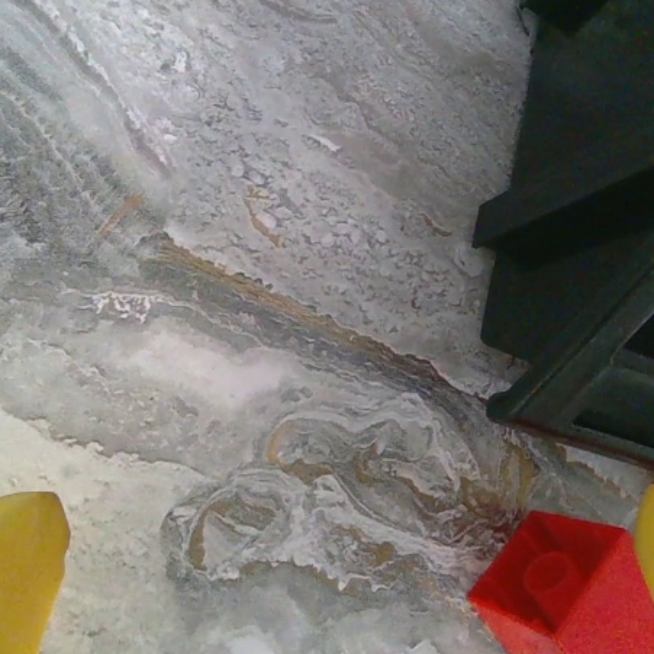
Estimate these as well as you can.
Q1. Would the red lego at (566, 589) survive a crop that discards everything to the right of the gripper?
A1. No.

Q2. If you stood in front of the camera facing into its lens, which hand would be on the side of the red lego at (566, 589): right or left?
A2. Left.

